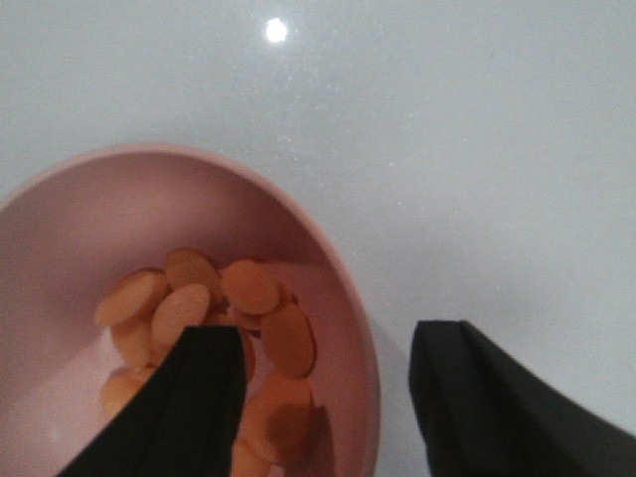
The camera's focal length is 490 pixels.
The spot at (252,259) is 1.6 cm above the work surface.
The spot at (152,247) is 2.0 cm above the work surface.
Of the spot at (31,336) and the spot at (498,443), the spot at (498,443) is higher.
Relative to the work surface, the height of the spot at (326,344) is 2.4 cm.
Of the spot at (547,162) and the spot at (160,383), the spot at (547,162) is lower.
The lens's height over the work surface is 18.3 cm.
